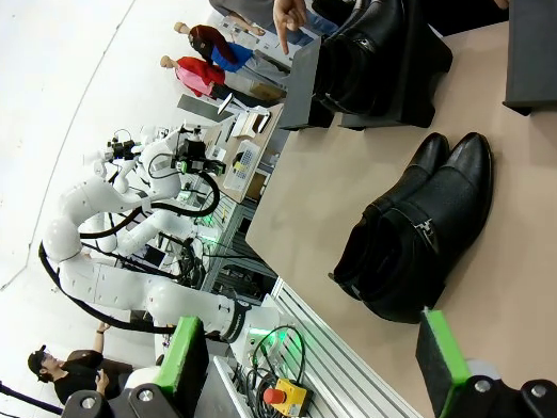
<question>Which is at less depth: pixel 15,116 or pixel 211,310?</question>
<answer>Pixel 211,310</answer>
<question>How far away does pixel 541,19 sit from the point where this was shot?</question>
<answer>34.6 centimetres</answer>
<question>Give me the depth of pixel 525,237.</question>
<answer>41.1 centimetres</answer>
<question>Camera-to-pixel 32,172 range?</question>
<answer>310.4 centimetres</answer>
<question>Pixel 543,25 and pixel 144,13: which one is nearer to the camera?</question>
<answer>Pixel 543,25</answer>
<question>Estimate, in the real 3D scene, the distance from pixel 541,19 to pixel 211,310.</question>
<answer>93.2 centimetres</answer>
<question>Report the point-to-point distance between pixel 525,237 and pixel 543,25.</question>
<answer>26.2 centimetres</answer>
